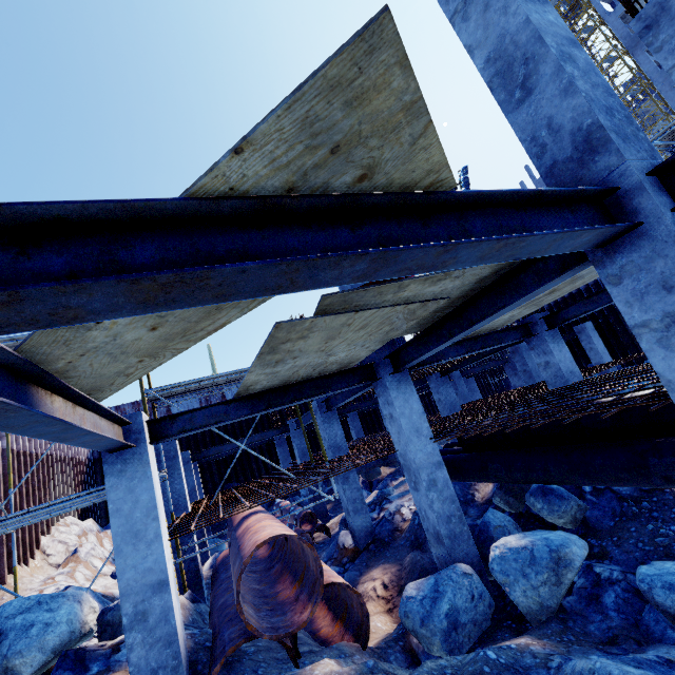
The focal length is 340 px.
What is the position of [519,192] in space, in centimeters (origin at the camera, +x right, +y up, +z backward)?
(127, 101, -235)

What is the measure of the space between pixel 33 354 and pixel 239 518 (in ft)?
24.2

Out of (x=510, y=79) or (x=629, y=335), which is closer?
(x=510, y=79)

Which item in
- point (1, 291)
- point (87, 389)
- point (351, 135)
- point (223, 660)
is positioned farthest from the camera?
point (223, 660)

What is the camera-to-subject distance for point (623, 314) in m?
2.98

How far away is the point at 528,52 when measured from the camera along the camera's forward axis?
10.7ft

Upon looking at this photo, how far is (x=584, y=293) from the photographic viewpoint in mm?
19438

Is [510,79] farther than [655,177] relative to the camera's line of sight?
Yes

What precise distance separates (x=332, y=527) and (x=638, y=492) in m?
10.3

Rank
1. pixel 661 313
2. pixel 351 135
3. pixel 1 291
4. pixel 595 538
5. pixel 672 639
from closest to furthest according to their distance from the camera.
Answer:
pixel 1 291
pixel 351 135
pixel 661 313
pixel 672 639
pixel 595 538

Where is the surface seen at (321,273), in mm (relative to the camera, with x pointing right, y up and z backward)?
(-85, 332, -1755)

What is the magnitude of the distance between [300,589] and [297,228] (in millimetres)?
6282

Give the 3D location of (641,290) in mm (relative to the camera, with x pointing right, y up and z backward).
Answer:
(2555, 394, -2834)

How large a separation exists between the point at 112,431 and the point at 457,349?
709cm

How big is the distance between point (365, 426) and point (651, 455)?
23282mm

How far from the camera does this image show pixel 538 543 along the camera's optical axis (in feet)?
16.7

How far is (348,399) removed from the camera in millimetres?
9375

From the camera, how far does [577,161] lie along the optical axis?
3.08 m

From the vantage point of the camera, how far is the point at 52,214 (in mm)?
1338

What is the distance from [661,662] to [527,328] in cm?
722

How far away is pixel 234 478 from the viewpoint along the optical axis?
23.1 metres

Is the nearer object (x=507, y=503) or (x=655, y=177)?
(x=655, y=177)

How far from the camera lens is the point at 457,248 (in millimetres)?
2004
